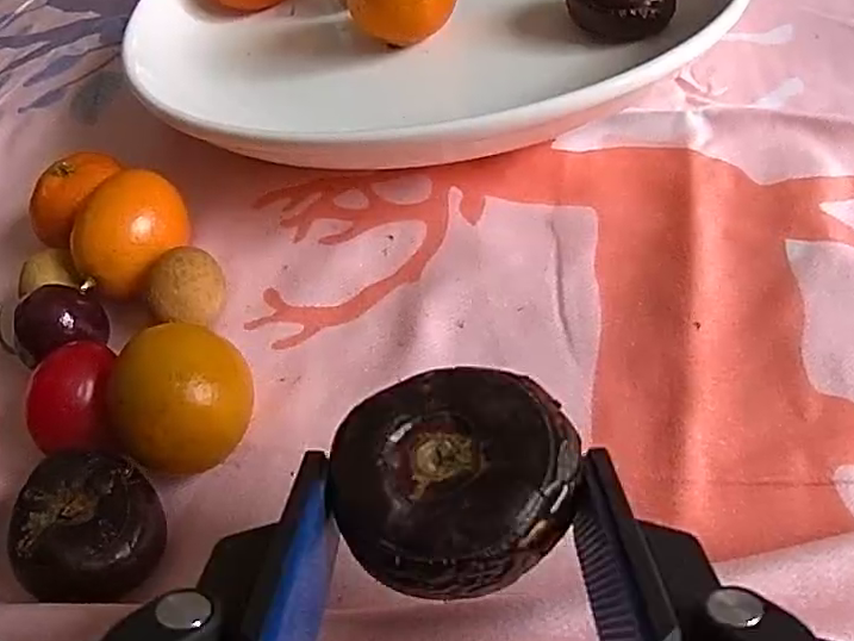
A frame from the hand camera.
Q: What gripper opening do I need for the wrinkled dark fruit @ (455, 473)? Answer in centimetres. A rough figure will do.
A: 4
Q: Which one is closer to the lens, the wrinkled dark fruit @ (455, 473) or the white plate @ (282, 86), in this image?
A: wrinkled dark fruit
